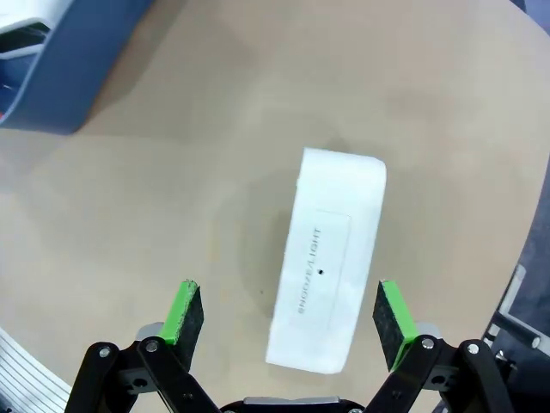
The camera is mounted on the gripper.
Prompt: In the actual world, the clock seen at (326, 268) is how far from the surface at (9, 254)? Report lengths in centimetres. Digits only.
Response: 31.6

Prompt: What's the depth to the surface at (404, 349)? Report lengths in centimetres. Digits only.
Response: 10.0

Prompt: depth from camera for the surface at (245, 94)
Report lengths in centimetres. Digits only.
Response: 22.8

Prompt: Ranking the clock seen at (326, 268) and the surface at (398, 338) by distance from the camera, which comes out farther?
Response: clock seen at (326, 268)

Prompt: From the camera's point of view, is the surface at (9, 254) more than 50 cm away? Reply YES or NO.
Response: NO.

